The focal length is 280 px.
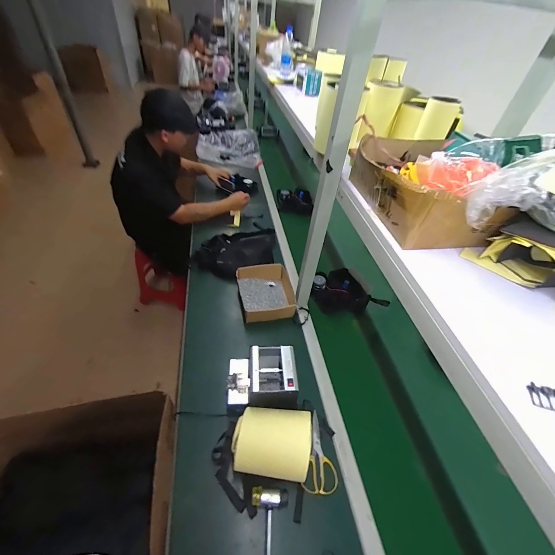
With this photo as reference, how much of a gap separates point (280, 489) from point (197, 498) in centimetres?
18.4

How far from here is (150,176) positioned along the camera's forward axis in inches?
52.17

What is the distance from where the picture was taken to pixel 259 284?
1073 millimetres

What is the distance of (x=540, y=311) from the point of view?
0.446m

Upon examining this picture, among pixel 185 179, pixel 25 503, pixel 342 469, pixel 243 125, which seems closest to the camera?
pixel 342 469

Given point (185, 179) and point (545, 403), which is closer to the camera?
point (545, 403)

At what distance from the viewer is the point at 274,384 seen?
759 millimetres

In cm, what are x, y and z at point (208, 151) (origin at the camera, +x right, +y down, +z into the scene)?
(-46.7, -85.1, 185.4)

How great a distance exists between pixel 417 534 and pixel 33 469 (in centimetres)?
110.5

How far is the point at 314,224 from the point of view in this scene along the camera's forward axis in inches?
30.73

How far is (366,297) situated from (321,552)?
0.742 meters

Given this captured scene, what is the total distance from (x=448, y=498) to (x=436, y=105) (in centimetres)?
100.9

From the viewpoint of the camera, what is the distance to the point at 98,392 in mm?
1105

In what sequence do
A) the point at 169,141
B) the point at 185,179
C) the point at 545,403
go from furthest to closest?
the point at 185,179, the point at 169,141, the point at 545,403

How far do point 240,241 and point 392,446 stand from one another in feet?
3.072

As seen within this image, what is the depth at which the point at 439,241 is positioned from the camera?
486 mm

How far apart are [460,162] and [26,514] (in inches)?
55.72

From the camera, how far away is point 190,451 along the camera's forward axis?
2.167 feet

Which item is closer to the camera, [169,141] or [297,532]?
[297,532]

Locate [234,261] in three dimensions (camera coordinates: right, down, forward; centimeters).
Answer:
(-17.7, -6.6, 112.4)

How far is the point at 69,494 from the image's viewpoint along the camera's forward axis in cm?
84.1

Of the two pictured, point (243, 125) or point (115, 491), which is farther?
point (243, 125)

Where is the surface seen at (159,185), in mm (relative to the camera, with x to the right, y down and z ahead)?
(-610, -476, 1421)
